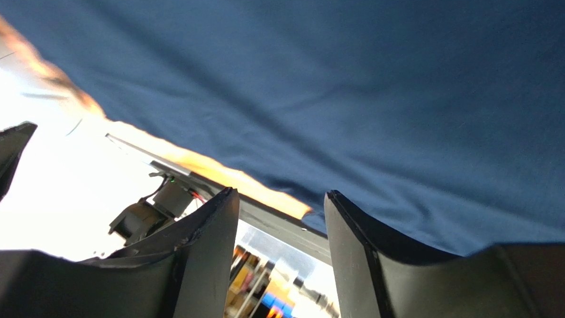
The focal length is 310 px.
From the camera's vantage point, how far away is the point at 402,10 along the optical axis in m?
0.098

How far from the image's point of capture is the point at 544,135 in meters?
0.106

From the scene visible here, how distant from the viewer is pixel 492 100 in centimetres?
10.6

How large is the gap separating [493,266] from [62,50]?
46.2 centimetres

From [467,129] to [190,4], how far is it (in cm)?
14.4

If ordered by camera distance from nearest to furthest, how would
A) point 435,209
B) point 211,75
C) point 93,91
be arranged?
point 435,209 < point 211,75 < point 93,91

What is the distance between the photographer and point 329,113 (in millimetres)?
166

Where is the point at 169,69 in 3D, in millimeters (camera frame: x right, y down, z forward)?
(-87, -70, 235)

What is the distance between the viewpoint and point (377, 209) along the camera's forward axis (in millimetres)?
229

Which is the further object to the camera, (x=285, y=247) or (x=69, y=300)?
(x=285, y=247)

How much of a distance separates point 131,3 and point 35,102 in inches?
15.62

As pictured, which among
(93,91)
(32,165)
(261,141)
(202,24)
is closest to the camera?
(202,24)

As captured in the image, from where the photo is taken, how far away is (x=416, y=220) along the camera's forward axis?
209 millimetres

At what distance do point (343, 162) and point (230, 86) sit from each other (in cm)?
9.1

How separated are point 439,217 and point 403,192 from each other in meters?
0.027

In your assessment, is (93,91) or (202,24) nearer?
(202,24)

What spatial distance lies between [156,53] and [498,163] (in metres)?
0.225

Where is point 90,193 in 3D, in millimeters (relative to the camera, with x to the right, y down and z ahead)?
(-468, 84, 739)

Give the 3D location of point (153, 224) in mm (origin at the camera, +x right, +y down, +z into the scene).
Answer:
(-225, 114, 532)

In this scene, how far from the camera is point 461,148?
132mm

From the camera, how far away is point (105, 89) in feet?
1.311

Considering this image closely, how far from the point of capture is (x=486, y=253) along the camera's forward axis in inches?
1.35

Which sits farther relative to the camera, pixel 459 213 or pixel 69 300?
pixel 459 213
